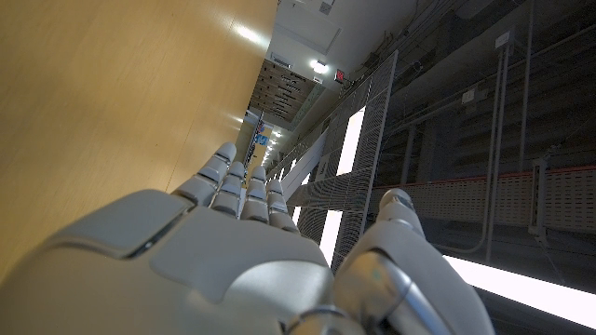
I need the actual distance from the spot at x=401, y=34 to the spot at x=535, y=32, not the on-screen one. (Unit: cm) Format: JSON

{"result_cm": 261.2}

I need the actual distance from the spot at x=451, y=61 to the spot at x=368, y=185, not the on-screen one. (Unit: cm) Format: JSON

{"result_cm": 187.5}

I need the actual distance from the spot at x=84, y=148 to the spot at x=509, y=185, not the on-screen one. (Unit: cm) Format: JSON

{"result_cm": 222.3}

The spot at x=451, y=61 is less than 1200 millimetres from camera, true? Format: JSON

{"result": false}

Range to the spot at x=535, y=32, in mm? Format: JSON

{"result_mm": 2142}

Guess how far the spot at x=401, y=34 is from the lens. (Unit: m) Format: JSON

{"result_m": 4.370}

